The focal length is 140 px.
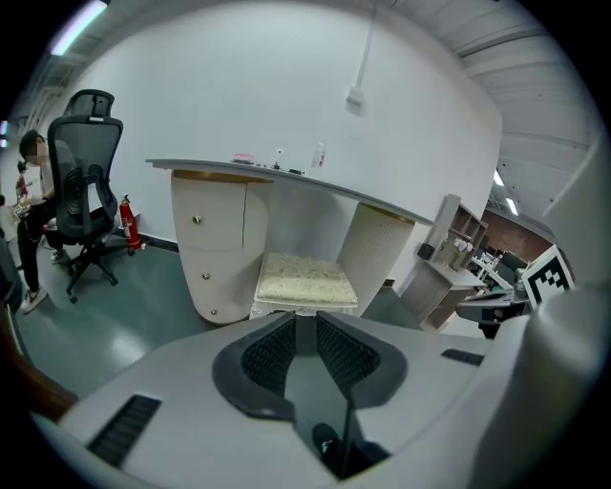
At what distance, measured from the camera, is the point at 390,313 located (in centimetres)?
100.8

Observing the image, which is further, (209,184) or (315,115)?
(315,115)

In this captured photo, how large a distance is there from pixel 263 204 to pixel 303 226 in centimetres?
45.2

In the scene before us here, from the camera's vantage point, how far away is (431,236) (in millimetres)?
1027

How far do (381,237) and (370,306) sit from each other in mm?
767

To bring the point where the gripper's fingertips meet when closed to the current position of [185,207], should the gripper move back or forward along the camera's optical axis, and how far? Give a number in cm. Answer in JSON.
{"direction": "forward", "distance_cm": 22.6}

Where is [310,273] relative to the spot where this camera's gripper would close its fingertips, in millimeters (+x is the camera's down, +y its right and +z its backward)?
(59, 8, -415)

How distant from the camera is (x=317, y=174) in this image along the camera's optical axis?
28.97 inches

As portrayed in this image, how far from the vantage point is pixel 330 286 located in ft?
1.611

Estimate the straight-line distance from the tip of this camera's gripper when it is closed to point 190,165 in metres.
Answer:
0.384

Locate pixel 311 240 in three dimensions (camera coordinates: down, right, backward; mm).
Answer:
(-20, 35, -955)

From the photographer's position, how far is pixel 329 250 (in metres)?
1.002

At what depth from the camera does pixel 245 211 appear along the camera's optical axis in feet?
1.386

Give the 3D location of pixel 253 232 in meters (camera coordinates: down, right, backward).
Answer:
(-0.038, -0.187, -0.490)

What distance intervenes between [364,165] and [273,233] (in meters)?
0.714

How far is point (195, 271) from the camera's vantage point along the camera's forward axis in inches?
17.56

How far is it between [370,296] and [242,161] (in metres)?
0.907

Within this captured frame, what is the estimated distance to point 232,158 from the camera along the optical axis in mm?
699

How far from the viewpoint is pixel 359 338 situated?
70 mm

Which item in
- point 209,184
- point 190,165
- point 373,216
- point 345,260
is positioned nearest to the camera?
point 190,165

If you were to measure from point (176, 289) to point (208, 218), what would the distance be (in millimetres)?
717

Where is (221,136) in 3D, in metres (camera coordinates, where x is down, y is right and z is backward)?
(-0.609, -0.479, -0.637)

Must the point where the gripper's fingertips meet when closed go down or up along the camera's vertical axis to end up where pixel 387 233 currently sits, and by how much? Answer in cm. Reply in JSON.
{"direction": "up", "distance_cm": 9.1}

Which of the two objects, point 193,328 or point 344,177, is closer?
point 193,328

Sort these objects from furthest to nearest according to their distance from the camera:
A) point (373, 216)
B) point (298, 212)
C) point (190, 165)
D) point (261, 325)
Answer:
point (298, 212) > point (373, 216) > point (190, 165) > point (261, 325)

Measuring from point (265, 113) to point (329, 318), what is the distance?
95.7 cm

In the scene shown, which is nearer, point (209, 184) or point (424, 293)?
point (209, 184)
